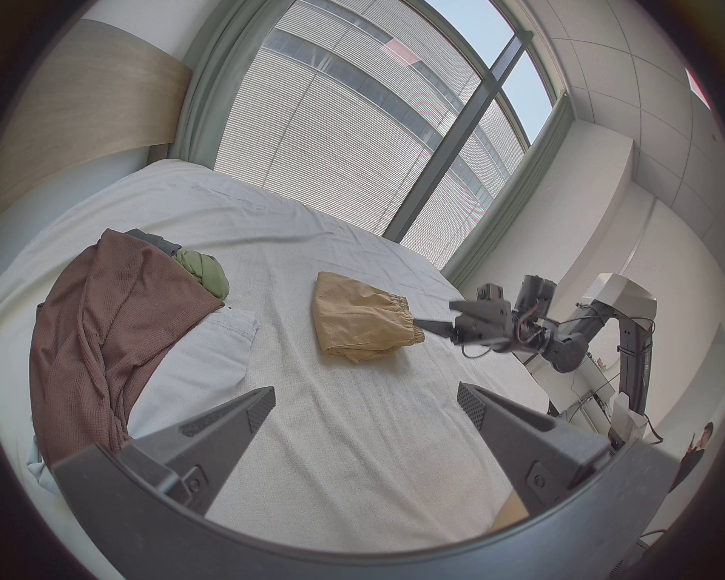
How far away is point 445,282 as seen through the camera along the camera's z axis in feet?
4.48

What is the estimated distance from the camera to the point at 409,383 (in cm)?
39.7

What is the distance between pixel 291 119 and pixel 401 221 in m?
1.05

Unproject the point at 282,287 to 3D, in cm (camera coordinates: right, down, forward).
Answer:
(-18.1, -0.8, 42.2)

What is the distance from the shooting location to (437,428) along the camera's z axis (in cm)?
32.7

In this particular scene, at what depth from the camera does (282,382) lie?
26.3 centimetres

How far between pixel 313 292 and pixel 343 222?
84.9 centimetres

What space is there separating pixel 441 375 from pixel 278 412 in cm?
40.4

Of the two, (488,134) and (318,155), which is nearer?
(318,155)

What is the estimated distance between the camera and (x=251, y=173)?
957mm

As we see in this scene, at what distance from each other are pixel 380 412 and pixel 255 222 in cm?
64.2

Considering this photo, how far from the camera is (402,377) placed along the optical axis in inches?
15.80

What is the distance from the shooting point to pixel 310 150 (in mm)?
1011

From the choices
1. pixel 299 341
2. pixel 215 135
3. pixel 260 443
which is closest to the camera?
pixel 260 443

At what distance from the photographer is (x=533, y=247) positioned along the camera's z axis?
1.55m

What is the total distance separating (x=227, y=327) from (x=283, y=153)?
3.788 feet

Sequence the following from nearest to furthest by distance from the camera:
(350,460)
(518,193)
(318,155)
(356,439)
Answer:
(350,460)
(356,439)
(318,155)
(518,193)

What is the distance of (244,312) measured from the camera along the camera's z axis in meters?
0.30

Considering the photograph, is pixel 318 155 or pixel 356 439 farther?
pixel 318 155

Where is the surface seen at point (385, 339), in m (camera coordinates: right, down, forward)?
(0.047, 0.101, 0.397)

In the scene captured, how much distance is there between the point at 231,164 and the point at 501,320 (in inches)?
53.89

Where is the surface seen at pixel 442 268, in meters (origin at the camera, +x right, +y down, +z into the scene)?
(0.816, -0.231, 1.908)

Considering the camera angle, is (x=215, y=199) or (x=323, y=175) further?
(x=323, y=175)
